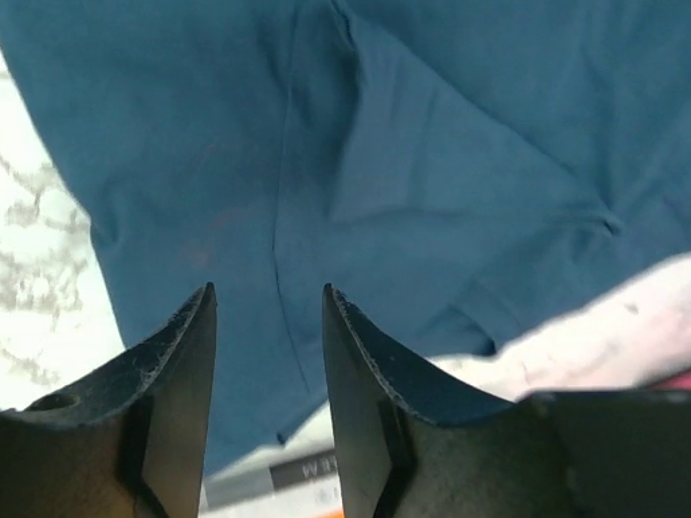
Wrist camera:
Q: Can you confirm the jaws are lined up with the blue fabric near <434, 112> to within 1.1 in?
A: No
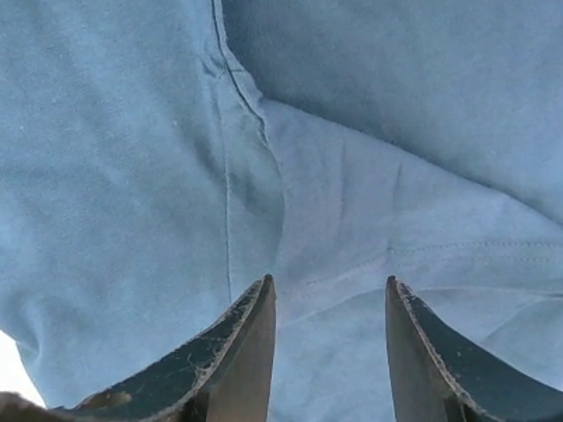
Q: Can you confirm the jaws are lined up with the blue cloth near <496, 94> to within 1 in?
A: No
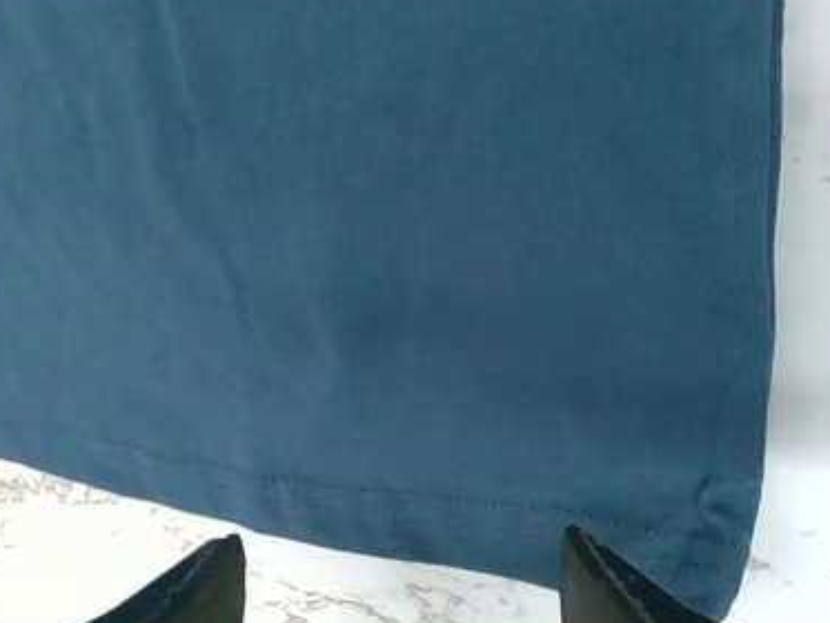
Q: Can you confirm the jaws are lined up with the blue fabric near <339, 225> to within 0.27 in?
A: No
